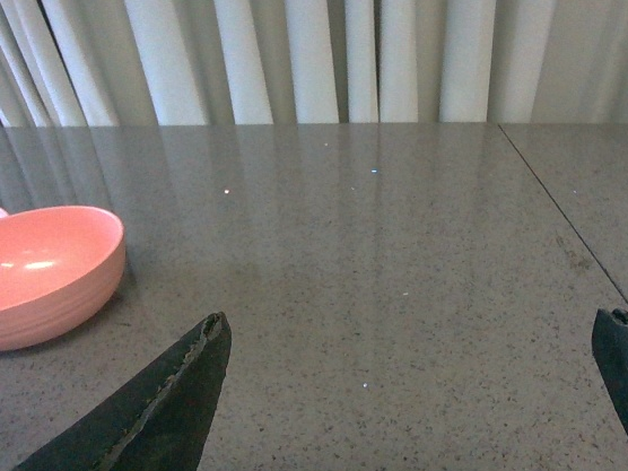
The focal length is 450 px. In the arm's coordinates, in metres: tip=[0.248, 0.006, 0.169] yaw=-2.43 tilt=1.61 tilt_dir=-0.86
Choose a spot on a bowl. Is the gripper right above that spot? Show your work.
Bowl: pixel (51, 272)
Going straight down, the gripper lands: below the image
Error right in the image ≈ -0.266 m
Error up in the image ≈ 0.224 m
Image right, in the arm's axes = (cos(yaw), sin(yaw)) = (cos(-2.43), sin(-2.43)) = (-0.757, -0.653)
Image up, in the arm's axes = (-sin(yaw), cos(yaw)) = (0.653, -0.757)
Move = error right × image right + error up × image up = -0.266 × (-0.757, -0.653) + 0.224 × (0.653, -0.757) = (0.348, 0.004) m
Goal = tip + move = (0.248, 0.006) + (0.348, 0.004) = (0.596, 0.010) m
Distance to move = √(0.348² + 0.004²) = 0.348 m
Lined up (within 0.02 m)? 0.348 ≥ 0.02, so no
